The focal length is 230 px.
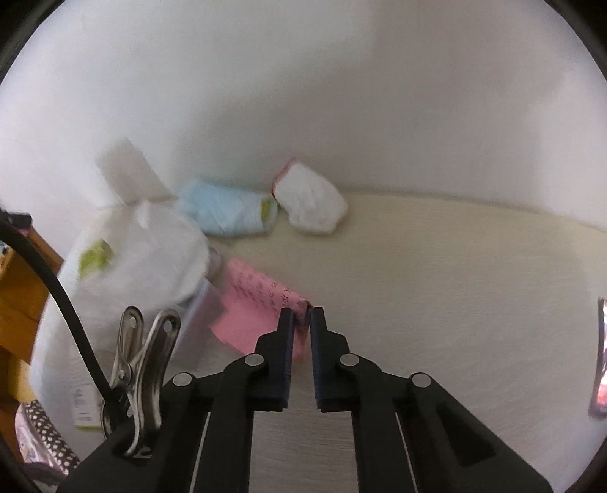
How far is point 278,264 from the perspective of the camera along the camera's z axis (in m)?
0.218

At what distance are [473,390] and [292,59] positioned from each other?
0.320 meters

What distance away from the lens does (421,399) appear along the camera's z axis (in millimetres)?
57

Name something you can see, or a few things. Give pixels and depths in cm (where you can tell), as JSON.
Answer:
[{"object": "folded blue mask", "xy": [227, 212], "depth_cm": 23.8}, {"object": "red cuff", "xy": [282, 174], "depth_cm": 25.0}, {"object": "pink printed paper", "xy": [254, 302]}, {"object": "phone", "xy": [600, 361]}, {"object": "white plastic bag", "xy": [129, 258]}]

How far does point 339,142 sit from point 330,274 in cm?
13.5

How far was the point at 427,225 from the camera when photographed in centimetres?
22.0

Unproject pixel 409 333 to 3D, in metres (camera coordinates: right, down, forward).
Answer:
(0.085, 0.063, 0.167)

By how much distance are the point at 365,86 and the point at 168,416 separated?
0.252 m

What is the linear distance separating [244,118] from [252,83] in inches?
1.59

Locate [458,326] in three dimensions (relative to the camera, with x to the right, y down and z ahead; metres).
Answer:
(0.132, 0.061, 0.161)

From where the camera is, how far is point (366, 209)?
24.2 cm

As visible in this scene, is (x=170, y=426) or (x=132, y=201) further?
(x=132, y=201)

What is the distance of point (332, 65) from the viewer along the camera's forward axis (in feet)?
0.503

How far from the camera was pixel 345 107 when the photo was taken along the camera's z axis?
187mm

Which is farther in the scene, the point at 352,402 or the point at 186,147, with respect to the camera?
the point at 186,147

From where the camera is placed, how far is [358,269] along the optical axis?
204 millimetres

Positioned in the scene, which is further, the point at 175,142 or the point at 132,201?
the point at 132,201

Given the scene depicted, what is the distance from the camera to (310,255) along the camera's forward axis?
219mm
